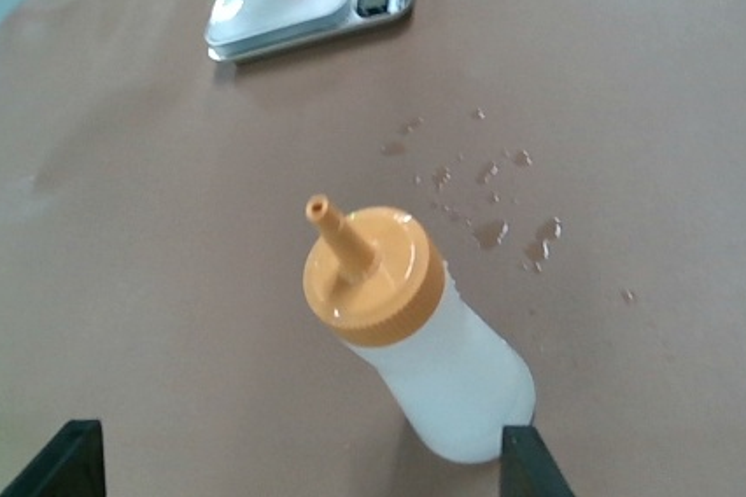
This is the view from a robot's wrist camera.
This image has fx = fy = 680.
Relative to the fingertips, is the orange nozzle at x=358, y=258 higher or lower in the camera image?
Higher
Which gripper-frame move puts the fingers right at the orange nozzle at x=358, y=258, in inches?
Right 0.5in; up 1.0in; forward 3.4in
